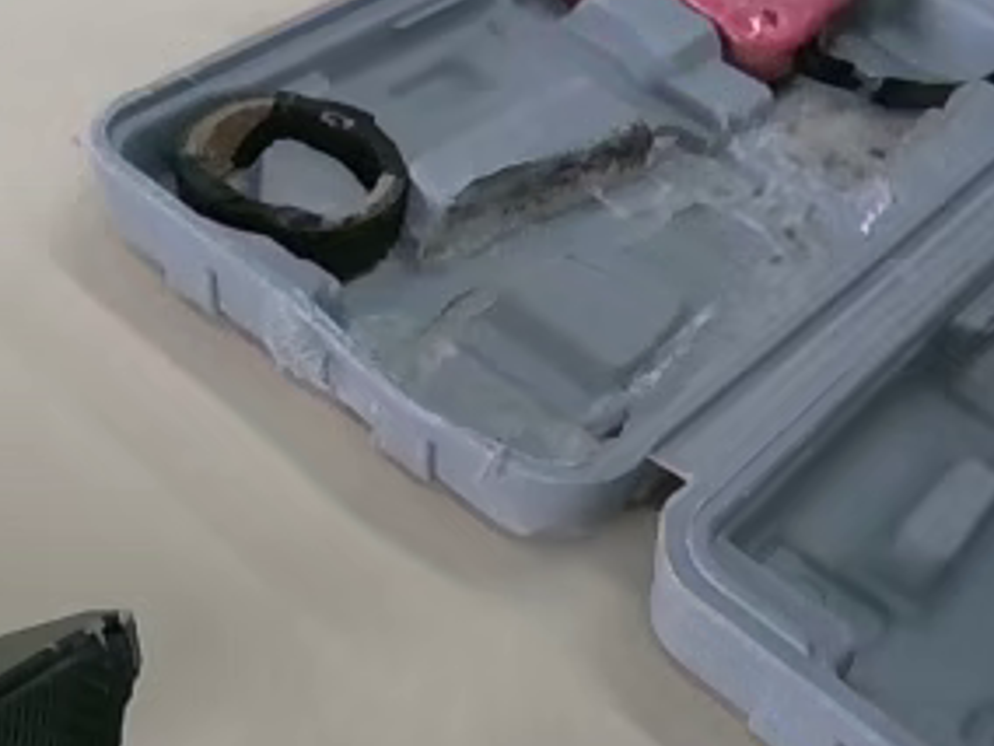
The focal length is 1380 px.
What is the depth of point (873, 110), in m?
0.31
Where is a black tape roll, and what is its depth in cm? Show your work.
Position in the image: (229, 138)
Edges: (196, 122), (405, 220)
Apparent size = √((405 − 196)² + (220 − 122)²) = 231 px
Actual size ≈ 4.4 cm
Depth = focal length × actual size / apparent size = 1380 × 4.4 / 231 = 26.3 cm
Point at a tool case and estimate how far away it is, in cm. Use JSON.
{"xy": [936, 373], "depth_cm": 24.2}
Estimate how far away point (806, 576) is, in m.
0.21
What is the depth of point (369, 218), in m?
0.24
